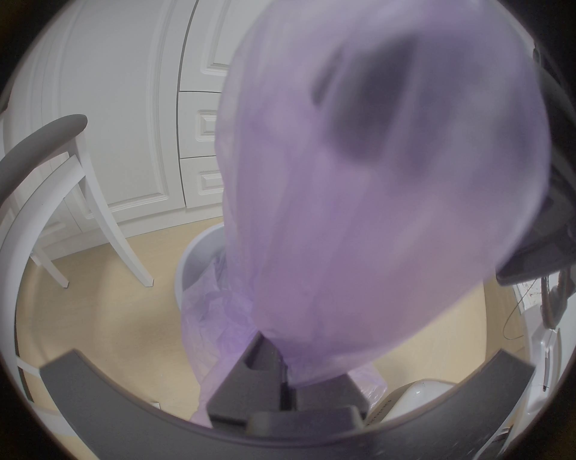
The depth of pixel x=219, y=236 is 274 mm.
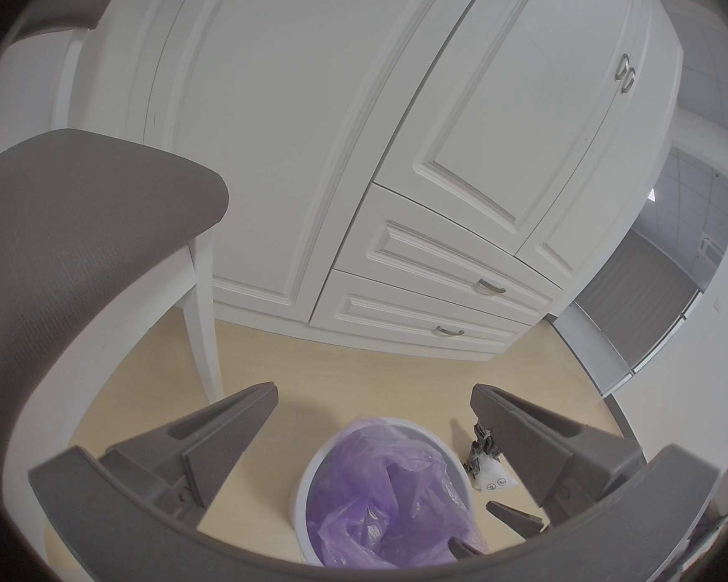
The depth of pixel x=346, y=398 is 510 mm.
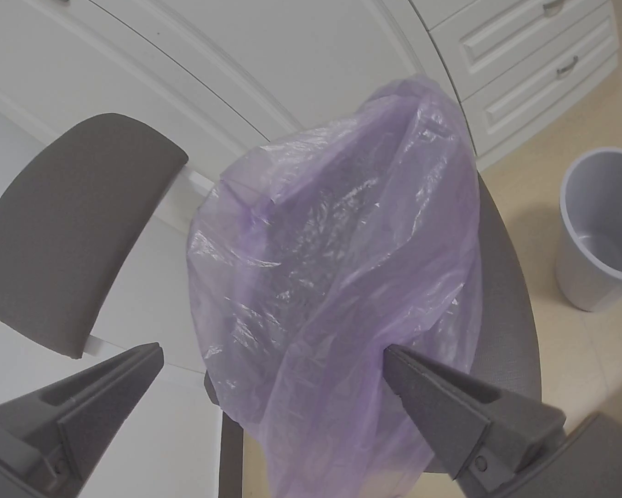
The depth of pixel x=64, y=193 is 209 mm.
